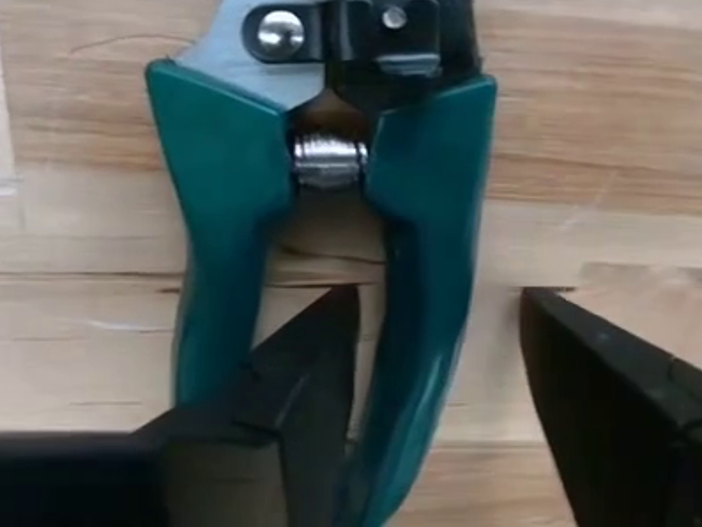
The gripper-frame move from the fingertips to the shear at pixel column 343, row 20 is 1.7 centimeters left, 5.3 centimeters up and 1.3 centimeters back.
